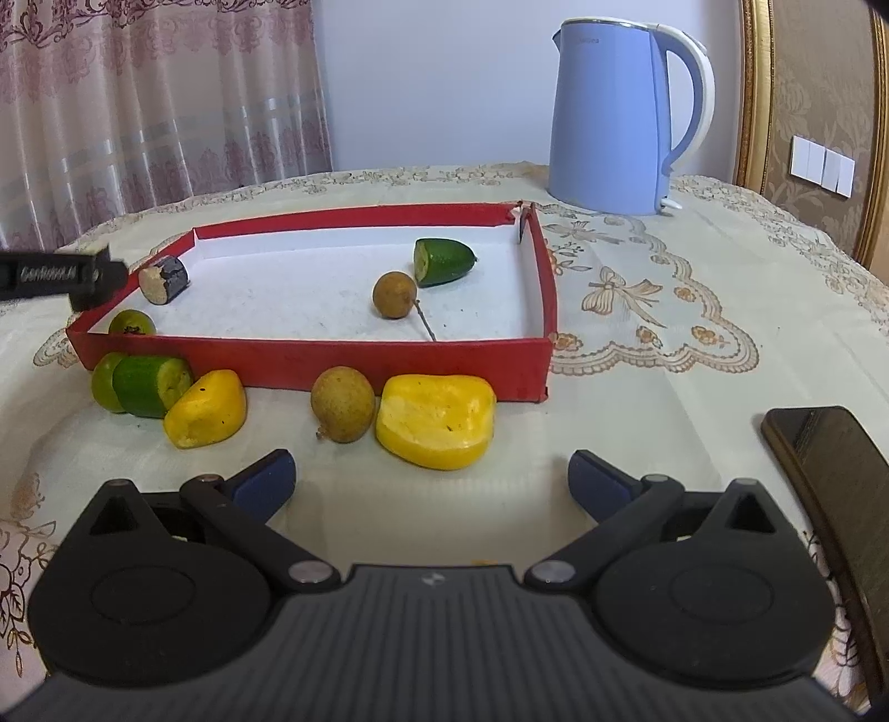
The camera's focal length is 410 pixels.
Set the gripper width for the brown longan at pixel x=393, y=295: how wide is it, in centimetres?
2.7
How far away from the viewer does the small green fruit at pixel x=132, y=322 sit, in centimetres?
20.9
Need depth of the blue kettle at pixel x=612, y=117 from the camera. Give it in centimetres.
35.8
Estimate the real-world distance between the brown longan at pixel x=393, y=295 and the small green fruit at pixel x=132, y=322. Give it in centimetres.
16.8
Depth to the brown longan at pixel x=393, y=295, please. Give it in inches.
9.2
